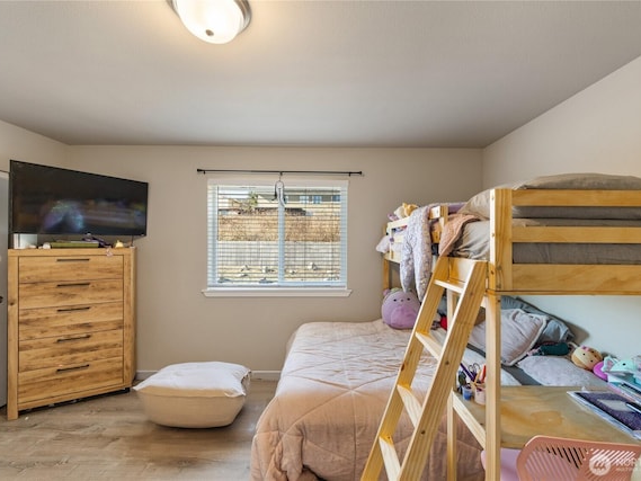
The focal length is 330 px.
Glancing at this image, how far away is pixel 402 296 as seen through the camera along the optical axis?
294 centimetres

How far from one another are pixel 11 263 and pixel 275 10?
2677mm

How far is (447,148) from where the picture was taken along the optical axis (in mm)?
3283

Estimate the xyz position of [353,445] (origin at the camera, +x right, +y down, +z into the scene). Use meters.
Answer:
(0.16, 1.00, 1.59)

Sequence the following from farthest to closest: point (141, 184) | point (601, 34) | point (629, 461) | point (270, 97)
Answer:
point (141, 184) → point (270, 97) → point (601, 34) → point (629, 461)

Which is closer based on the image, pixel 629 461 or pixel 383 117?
pixel 629 461

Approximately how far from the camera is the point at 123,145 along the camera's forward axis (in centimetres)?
330

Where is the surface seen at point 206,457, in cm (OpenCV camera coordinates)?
(-71, 136, 207)

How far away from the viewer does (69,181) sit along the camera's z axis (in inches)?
109

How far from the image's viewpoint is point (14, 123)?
279 centimetres

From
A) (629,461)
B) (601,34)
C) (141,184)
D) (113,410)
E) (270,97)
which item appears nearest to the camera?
(629,461)

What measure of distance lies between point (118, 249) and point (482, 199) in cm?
295

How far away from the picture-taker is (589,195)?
94cm

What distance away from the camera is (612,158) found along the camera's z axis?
1.78 m

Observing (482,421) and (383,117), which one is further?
(383,117)

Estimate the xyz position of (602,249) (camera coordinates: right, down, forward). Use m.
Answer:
(0.85, 0.03, 0.95)

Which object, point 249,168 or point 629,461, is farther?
point 249,168

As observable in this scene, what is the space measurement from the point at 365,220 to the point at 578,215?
2368mm

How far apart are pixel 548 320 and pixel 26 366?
12.4ft

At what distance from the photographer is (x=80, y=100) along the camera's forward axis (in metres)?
2.29

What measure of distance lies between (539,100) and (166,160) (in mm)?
3213

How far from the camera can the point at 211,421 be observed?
7.54 ft

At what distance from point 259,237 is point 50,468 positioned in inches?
85.7
